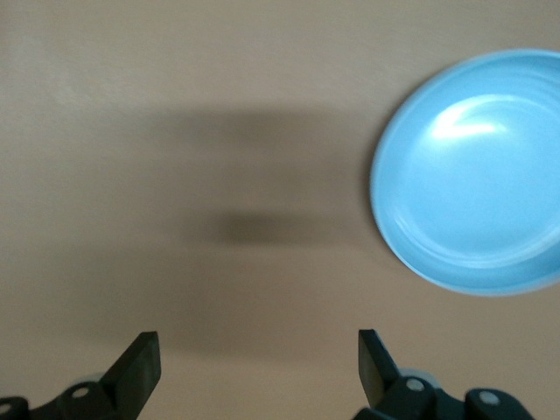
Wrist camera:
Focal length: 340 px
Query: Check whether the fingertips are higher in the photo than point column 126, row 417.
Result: Yes
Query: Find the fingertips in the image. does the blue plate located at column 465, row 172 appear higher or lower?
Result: Higher
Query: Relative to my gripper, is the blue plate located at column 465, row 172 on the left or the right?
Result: Right
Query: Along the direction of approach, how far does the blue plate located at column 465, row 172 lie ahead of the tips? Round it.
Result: 0.13 m
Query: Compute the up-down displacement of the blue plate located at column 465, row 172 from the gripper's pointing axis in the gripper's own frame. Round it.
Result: 0.08 m up
